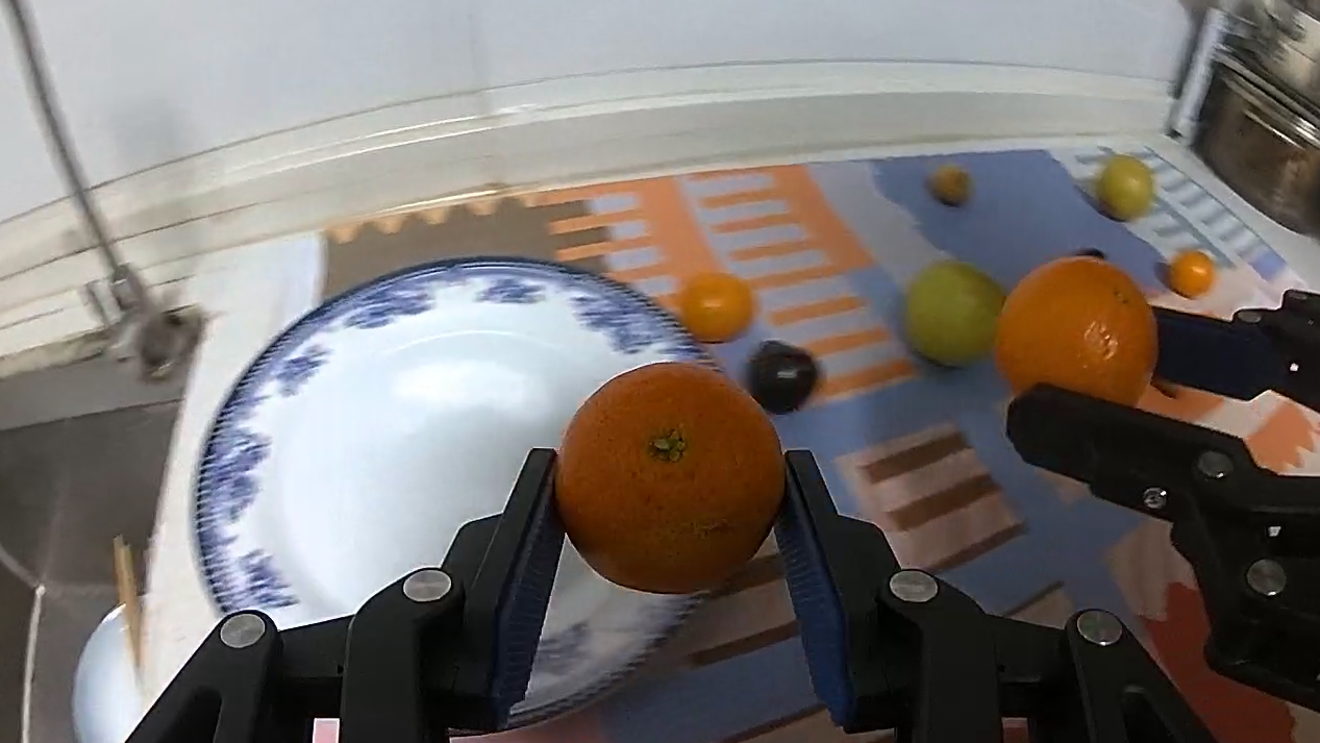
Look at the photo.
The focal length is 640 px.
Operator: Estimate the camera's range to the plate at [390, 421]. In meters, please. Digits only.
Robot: 0.24
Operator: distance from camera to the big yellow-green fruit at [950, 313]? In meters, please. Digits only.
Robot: 0.26
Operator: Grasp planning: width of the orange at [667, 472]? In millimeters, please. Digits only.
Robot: 39
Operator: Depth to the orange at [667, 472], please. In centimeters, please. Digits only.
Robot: 10
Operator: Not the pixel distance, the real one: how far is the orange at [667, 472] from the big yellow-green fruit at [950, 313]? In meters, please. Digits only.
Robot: 0.20
